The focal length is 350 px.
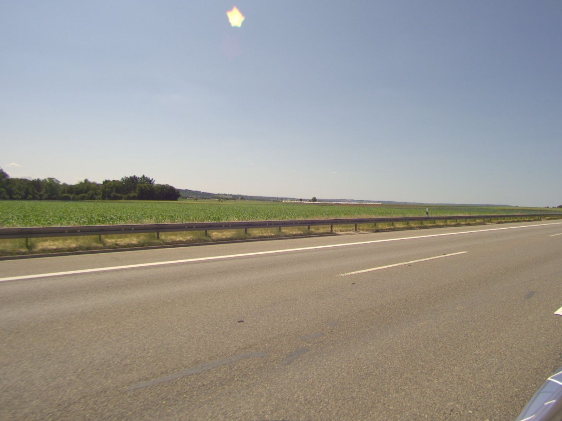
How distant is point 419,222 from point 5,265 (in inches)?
959

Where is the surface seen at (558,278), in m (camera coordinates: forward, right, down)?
(7.42, 5.87, 1.38)

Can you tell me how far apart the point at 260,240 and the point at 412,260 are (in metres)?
6.92

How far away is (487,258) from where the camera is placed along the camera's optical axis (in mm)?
10115

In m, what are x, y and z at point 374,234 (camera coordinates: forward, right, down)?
(18.21, 4.90, 1.22)

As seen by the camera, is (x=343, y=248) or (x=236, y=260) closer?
(x=236, y=260)

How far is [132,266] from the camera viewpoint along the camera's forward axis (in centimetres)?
851

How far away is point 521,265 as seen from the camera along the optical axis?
29.6 ft

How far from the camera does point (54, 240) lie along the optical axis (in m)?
11.8

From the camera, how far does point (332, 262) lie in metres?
9.27

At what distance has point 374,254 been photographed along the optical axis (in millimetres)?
10633

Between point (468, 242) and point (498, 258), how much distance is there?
4.98 m

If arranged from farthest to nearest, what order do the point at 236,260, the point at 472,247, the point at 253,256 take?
the point at 472,247
the point at 253,256
the point at 236,260

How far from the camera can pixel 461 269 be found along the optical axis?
8348 mm

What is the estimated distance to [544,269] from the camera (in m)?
8.49

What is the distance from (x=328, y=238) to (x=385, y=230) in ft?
22.6

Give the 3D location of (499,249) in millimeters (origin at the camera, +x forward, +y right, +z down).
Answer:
(12444, 7769, 1319)

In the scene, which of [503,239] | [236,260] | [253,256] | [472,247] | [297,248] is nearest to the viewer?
[236,260]

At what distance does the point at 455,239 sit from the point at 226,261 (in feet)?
38.0

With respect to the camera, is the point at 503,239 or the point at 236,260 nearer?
the point at 236,260

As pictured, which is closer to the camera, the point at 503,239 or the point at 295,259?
the point at 295,259

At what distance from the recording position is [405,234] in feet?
59.8

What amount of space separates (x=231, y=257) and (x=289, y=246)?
3306 millimetres
